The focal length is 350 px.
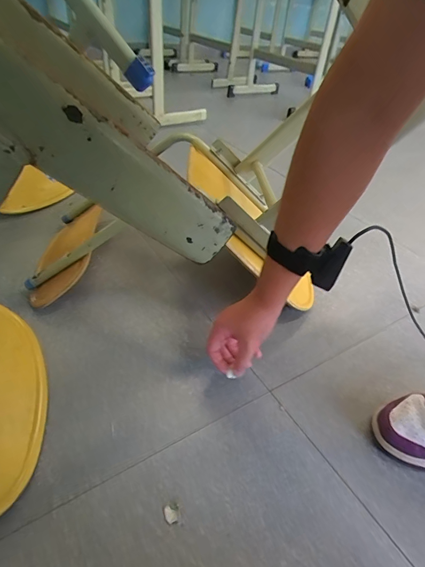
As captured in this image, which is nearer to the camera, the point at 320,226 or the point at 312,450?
the point at 320,226

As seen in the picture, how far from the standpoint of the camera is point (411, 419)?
1.635 ft

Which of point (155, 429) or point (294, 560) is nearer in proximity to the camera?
point (294, 560)

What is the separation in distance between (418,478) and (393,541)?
100 millimetres

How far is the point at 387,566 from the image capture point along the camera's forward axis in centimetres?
39.9

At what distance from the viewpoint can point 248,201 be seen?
0.846m

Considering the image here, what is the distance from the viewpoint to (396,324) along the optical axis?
721mm

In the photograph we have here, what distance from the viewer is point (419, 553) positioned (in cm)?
41.2

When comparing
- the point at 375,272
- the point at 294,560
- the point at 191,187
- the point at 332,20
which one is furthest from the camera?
the point at 332,20

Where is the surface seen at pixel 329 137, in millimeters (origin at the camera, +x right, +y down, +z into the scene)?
(116, -145, 350)

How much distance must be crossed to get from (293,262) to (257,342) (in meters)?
0.125

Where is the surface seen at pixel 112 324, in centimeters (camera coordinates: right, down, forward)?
(-18.7, 7.7, 66.4)

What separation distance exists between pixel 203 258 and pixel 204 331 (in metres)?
0.389

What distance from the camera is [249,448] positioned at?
49.1 cm

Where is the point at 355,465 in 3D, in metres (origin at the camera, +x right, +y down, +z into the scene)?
(0.197, 0.251, 0.486)

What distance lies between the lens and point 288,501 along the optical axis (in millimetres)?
444

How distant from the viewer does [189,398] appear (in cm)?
54.6

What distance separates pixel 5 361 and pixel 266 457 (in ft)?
1.349

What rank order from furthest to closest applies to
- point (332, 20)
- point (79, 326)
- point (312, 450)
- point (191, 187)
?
1. point (332, 20)
2. point (79, 326)
3. point (312, 450)
4. point (191, 187)

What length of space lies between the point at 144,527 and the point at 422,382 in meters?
0.503

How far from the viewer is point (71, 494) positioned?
434mm

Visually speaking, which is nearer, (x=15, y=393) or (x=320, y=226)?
(x=320, y=226)

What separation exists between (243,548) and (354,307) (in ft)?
1.671
